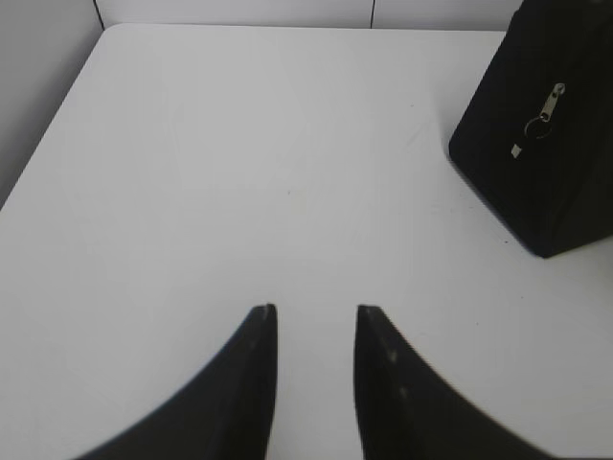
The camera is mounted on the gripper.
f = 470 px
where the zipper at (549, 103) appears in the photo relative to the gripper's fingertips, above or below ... above
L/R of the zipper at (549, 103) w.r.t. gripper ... right
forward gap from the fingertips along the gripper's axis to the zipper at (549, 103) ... 286mm
